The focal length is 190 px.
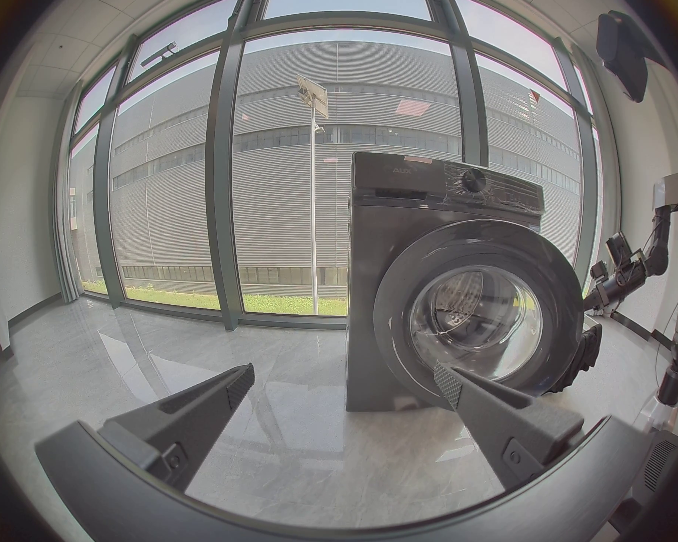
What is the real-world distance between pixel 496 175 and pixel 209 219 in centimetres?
124.9

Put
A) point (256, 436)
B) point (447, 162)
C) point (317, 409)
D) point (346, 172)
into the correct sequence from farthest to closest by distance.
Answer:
point (346, 172) → point (317, 409) → point (256, 436) → point (447, 162)

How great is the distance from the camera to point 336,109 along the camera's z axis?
883mm

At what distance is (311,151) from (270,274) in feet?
2.527

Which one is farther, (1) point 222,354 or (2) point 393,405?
(1) point 222,354

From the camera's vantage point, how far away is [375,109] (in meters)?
0.877

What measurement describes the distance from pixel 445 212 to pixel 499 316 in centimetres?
39.0

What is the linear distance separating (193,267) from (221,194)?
58.8cm

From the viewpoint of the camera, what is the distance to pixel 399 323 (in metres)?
0.477

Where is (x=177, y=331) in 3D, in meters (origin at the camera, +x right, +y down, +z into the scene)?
(-1.102, 0.417, 1.041)

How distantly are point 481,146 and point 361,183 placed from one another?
0.952 meters

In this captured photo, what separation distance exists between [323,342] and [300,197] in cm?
83.4

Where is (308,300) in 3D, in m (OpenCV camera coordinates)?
(-0.193, 0.191, 1.216)

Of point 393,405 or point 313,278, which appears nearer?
point 393,405

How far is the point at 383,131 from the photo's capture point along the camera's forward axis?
91.4cm

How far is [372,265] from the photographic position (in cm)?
45.1

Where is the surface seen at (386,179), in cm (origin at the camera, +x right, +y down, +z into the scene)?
(10.2, -19.7, 38.5)

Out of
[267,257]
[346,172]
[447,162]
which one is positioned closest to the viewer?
[447,162]

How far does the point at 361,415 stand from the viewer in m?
0.614

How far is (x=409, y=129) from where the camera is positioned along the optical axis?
2.962 ft

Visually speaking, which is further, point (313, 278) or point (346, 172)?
point (313, 278)

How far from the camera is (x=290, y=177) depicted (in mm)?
1010

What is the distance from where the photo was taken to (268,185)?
1.024 m
